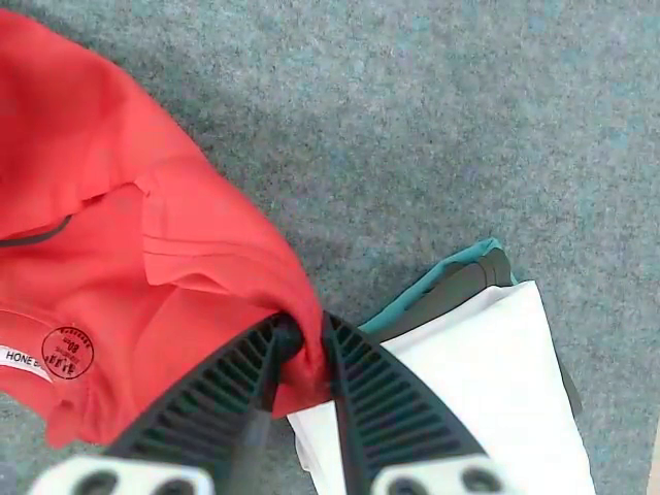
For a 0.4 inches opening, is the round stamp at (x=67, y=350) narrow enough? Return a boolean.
False
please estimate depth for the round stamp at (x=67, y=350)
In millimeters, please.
209 millimeters
